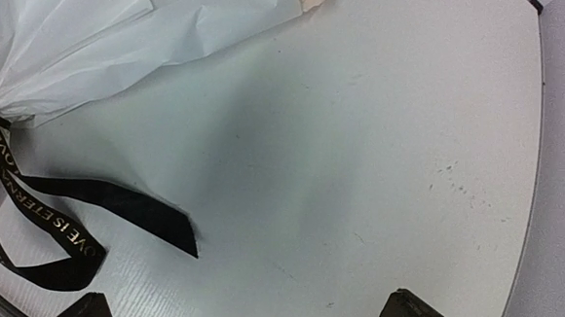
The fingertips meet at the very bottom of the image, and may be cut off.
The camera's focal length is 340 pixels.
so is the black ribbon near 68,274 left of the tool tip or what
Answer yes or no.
Yes

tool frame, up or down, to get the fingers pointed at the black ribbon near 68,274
Down

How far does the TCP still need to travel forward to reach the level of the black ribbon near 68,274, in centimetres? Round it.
8 cm

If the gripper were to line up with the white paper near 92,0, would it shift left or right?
Left

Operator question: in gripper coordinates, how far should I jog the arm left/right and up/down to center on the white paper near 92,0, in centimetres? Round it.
Left 11 cm; up 9 cm

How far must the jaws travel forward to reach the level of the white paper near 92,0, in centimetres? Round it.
17 cm

